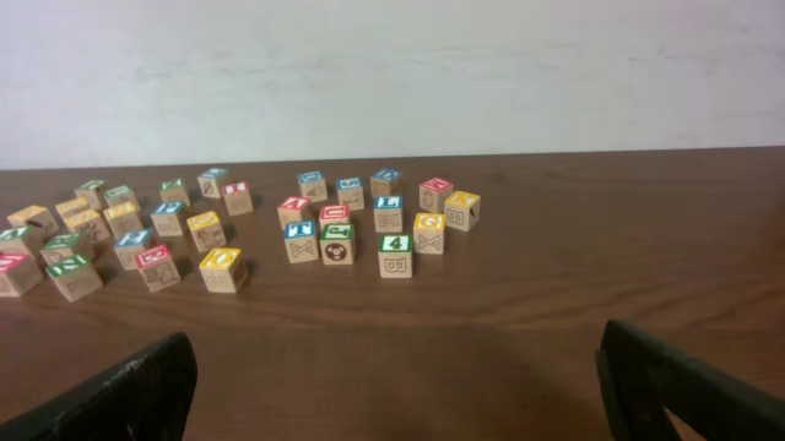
left or right: which way does the block seen at [222, 267] go to reach the cube seen at [461, 203]?
Answer:
right
Does the width of the cube seen at [461, 203] exceed 0.017 m?
Answer:
Yes.
Is the block seen at [222, 267] too wide for the robot's fingers, which open to 0.07 m?
Answer:
No.
